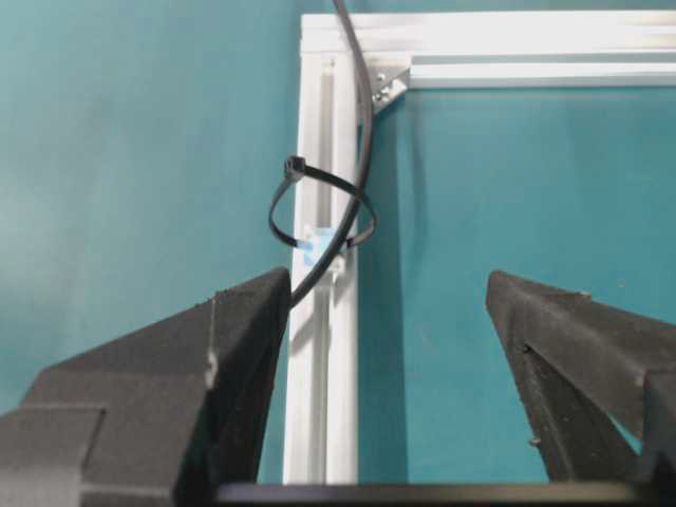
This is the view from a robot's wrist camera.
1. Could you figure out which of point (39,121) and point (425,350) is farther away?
point (39,121)
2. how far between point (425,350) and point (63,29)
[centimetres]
27.8
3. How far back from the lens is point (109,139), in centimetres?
36.2
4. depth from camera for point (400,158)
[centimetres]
35.6
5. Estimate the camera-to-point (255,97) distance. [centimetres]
37.3
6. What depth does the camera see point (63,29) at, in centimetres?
39.7
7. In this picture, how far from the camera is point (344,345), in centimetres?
29.2
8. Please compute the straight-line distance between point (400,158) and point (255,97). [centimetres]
8.7
